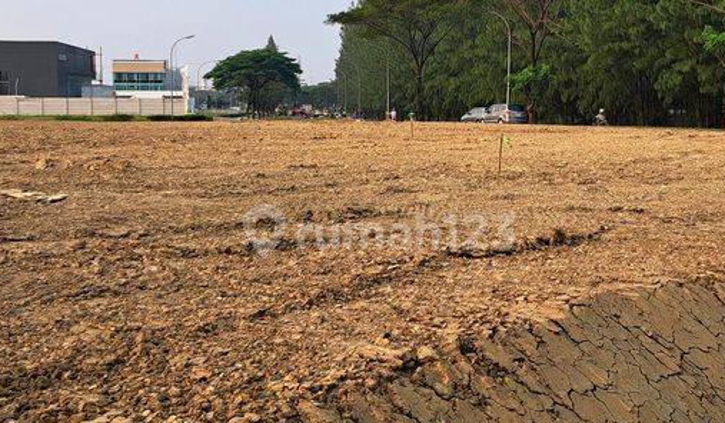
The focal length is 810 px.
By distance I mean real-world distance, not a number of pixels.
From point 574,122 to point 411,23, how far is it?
594 inches

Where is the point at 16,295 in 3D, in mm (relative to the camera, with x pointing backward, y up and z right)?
(-5478, -563, -2325)

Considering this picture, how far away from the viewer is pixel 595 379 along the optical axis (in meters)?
4.60

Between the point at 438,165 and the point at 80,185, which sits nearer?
the point at 80,185

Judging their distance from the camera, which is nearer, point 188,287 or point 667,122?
point 188,287

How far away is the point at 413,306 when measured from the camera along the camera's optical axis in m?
5.29

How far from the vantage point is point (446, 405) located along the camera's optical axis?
399cm

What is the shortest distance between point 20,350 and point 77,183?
720 cm

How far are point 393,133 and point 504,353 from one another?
23662 millimetres

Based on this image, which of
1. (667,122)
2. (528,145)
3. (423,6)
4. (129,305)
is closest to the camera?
(129,305)

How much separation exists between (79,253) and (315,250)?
1959 millimetres

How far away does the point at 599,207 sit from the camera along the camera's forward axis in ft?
32.3

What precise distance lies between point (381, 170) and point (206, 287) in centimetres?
855

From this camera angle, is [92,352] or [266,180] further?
[266,180]

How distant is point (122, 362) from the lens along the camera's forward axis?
14.2ft

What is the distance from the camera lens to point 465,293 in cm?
558

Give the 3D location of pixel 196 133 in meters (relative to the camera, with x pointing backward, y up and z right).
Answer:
(-24.94, 2.38, -5.07)

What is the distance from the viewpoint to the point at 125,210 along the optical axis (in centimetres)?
900

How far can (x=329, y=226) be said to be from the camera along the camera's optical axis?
8398 mm

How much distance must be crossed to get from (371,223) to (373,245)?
4.25 feet

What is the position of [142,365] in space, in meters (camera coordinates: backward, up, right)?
(-4.29, -0.81, -1.16)

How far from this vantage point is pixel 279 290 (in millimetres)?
5712

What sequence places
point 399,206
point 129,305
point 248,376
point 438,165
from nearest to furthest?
point 248,376
point 129,305
point 399,206
point 438,165
